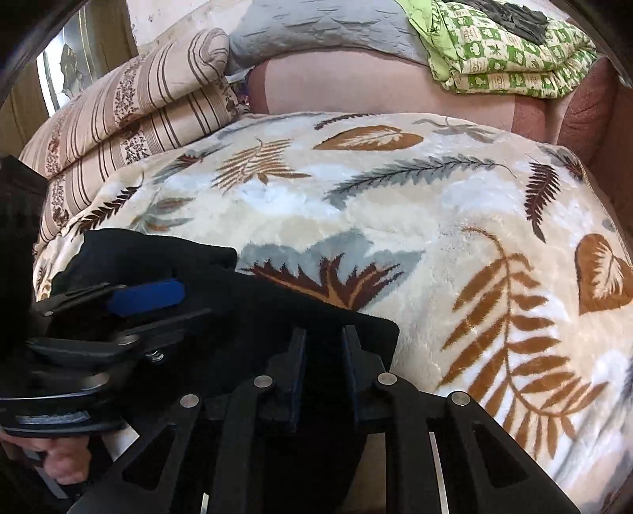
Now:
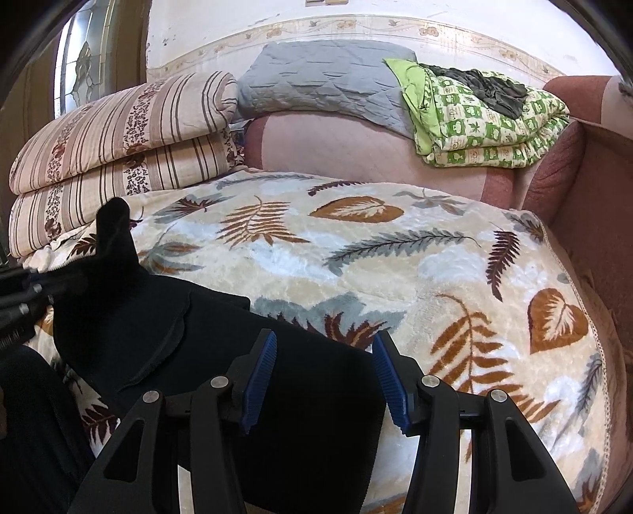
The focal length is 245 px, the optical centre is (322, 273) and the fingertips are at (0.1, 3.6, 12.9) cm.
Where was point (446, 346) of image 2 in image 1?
[474, 300]
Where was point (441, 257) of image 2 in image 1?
[468, 184]
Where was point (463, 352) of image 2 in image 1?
[497, 309]
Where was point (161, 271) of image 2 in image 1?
[154, 230]
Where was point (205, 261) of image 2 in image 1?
[197, 212]
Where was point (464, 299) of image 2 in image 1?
[499, 235]
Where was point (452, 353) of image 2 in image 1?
[482, 310]
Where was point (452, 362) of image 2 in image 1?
[482, 323]
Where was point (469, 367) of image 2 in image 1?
[506, 331]
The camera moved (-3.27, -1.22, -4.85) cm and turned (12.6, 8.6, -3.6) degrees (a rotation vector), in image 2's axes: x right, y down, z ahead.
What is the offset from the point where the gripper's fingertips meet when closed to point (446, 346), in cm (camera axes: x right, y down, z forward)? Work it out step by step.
In image 1: (474, 300)
Lens distortion: large, but it has little effect on this depth
Corrected for the turn = (474, 300) rotated by (-12.6, -8.6, 3.6) degrees = (430, 361)
Disparity in x = 430 - 446 = -16 px
Pixels from centre = 430 - 322 = 108 px
Depth = (focal length * move right - pixels from centre * move ahead) / disparity = (245 * (-3.27) - 108 * (-4.85)) / (-16) = (-801.15 - (-523.8)) / (-16) = -277.35 / (-16) = 17.3 cm
Right of the camera ~ 10.0 cm
Down from the camera ~ 5.9 cm
Offset = (right, down, depth) - fingertips = (10.0, 5.9, 17.3) - (0.1, 3.6, 12.9) = (9.9, 2.3, 4.4) cm
Between the fingers? no
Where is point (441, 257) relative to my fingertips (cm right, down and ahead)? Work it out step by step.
In image 1: (468, 184)
Lens distortion: too large to triangulate
Depth by eye ~ 28.3 cm
Right of the camera ~ 15.0 cm
Down from the camera ~ -2.0 cm
Offset = (right, down, depth) - fingertips = (15.0, -2.0, 28.3) - (0.1, 3.6, 12.9) = (14.9, -5.6, 15.4) cm
Between the fingers? no
